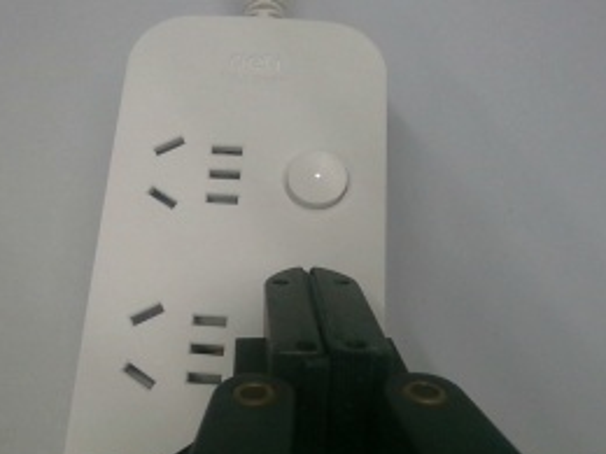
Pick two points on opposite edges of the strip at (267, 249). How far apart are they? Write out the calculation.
Actual span ≈ 6.8 cm
Opposite edges: (100, 222), (385, 268)
Span in the image = sqrt((385 - 100)^2 + (268 - 222)^2) = 289 px
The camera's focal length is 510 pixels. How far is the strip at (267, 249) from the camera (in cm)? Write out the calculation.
Depth = focal length * actual span / span in the image = 510 * 6.8 / 289 = 12.0 cm
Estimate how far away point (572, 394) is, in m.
0.138
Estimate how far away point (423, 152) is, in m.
0.158
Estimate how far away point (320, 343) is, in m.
0.074
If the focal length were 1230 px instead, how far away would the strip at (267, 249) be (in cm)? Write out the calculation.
Depth = focal length * actual span / span in the image = 1230 * 6.8 / 289 = 28.9 cm
